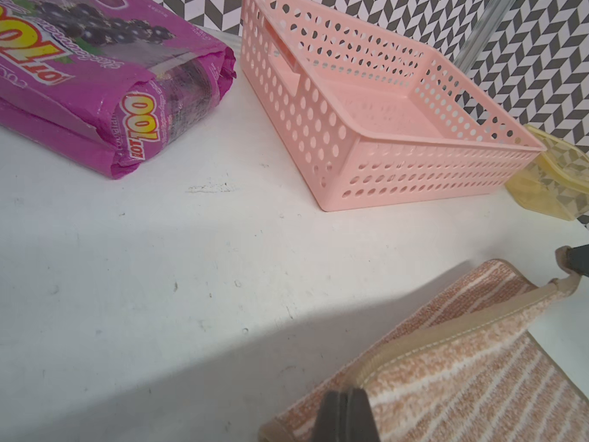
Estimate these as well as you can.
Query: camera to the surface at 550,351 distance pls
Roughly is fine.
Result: 0.24 m
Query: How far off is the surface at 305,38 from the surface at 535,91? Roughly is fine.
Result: 0.54 m
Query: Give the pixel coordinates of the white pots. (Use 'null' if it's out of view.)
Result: null
